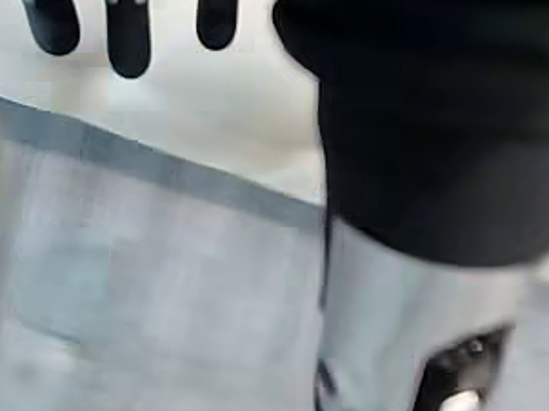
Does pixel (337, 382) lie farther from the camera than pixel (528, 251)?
yep

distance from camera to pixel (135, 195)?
61.5 cm

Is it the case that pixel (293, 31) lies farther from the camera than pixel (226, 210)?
nope

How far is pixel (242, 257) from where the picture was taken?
68.6 cm

